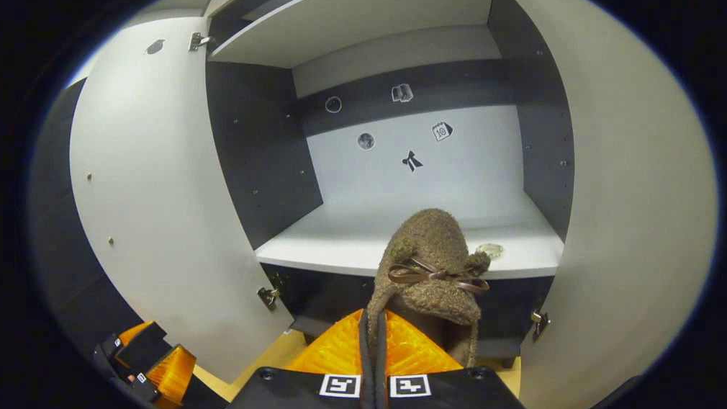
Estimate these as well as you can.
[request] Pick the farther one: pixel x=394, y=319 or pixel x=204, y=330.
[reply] pixel x=204, y=330
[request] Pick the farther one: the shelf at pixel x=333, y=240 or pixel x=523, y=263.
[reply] the shelf at pixel x=333, y=240
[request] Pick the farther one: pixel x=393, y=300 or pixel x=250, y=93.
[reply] pixel x=250, y=93
